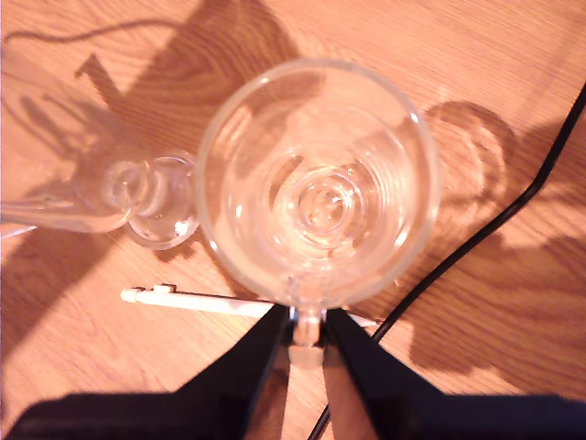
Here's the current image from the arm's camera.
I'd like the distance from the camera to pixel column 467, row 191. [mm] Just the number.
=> 201
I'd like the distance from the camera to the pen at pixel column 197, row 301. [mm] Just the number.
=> 236
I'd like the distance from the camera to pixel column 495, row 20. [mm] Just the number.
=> 202
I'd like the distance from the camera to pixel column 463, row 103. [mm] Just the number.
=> 204
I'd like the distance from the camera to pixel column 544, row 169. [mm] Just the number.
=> 191
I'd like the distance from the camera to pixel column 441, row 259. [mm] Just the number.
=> 203
